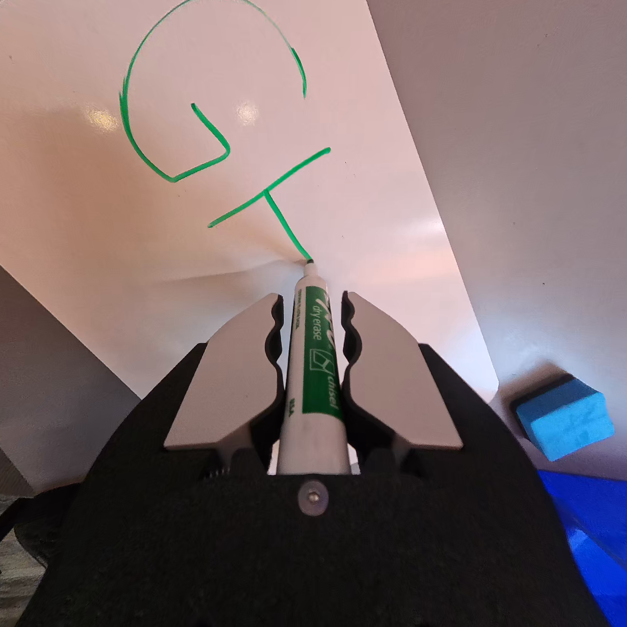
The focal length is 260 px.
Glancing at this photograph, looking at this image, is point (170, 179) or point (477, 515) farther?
point (170, 179)

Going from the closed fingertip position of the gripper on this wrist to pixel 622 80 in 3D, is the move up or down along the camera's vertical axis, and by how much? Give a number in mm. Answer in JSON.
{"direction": "up", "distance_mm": 106}

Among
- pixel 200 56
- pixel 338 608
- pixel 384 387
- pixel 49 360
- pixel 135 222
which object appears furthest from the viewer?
pixel 49 360

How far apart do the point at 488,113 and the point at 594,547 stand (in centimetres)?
44.2

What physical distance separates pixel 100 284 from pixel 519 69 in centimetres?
24.9

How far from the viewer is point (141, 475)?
2.23 inches

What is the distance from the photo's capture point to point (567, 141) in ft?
0.453

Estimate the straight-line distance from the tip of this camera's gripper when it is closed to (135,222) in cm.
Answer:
10.7

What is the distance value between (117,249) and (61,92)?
72 millimetres

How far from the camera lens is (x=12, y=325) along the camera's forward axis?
0.165 m

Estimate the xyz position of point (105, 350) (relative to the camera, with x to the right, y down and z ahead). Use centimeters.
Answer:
(-13.7, 2.4, 17.4)

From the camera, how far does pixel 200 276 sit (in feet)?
0.518

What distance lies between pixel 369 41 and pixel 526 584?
7.22 inches

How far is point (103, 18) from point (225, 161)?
0.230 ft

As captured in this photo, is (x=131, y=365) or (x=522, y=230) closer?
(x=522, y=230)

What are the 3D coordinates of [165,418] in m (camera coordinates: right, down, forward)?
(-0.038, 0.027, 0.068)

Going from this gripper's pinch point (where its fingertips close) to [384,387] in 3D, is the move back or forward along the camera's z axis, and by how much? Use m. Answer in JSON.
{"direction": "back", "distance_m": 0.067}

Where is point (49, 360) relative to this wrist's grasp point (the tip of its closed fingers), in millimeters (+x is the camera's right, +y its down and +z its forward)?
(-176, 40, 31)

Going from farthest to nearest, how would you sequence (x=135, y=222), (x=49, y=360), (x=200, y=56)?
(x=49, y=360) → (x=135, y=222) → (x=200, y=56)

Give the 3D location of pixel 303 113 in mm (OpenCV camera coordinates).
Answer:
(-5, -98, 129)

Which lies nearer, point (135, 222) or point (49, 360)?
point (135, 222)

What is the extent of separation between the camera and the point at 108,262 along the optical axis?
0.153m

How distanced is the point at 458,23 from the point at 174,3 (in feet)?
0.411

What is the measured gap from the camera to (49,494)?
21.7 centimetres

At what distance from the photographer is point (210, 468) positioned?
6.1 cm

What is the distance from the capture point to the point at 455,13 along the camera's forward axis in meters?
0.118

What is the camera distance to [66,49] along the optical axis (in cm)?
11.7
